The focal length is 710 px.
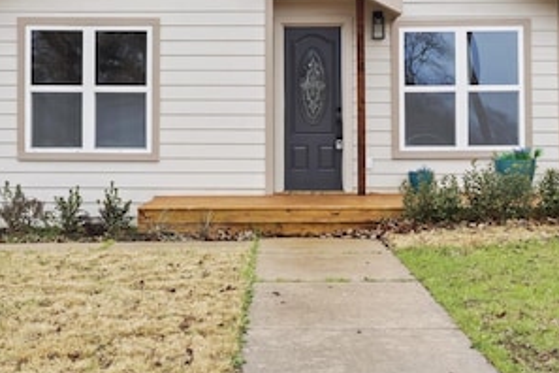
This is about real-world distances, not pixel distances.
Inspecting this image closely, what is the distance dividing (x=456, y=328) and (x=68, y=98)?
239 inches

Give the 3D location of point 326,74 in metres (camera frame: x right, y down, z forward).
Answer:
(0.64, -1.53, 9.58)

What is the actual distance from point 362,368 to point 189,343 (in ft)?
3.50

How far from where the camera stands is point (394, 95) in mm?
9474

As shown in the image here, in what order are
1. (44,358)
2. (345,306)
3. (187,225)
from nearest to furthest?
1. (44,358)
2. (345,306)
3. (187,225)

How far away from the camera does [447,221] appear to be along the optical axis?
27.6ft

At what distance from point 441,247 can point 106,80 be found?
467 cm

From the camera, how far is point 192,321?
4885 mm

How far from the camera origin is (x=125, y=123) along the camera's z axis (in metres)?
9.07

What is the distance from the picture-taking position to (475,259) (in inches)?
266

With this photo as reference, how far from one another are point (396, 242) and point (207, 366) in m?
4.07

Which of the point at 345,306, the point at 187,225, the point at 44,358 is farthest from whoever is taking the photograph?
the point at 187,225

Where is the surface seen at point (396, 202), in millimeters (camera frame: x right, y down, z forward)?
(1415, 182, 8714)

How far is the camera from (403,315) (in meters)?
5.09

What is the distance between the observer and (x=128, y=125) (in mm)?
9077

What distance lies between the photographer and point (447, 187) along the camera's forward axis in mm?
8606

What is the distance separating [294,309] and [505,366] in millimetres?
1677

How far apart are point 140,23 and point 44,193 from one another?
250 cm

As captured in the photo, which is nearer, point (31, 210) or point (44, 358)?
point (44, 358)

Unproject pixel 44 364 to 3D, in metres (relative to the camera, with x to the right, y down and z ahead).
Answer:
(-1.32, 0.99, 4.05)

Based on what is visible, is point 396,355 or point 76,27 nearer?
point 396,355

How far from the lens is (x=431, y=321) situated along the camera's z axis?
16.3 ft

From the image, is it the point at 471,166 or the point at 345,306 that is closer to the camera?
the point at 345,306
